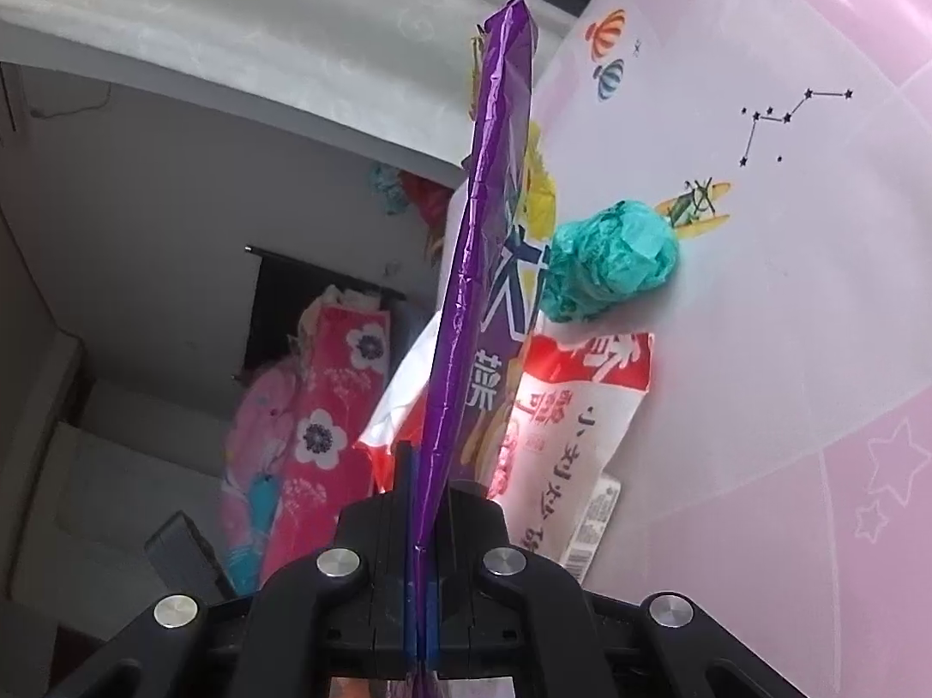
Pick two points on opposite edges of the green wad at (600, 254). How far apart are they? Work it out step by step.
Actual size ≈ 4.8 cm
Edges: (584, 219), (622, 303)
Size in the image = √((622 - 584)² + (303 - 219)²) = 92 px
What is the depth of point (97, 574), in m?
3.10
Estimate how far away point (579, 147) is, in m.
0.44
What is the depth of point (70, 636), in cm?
279.7
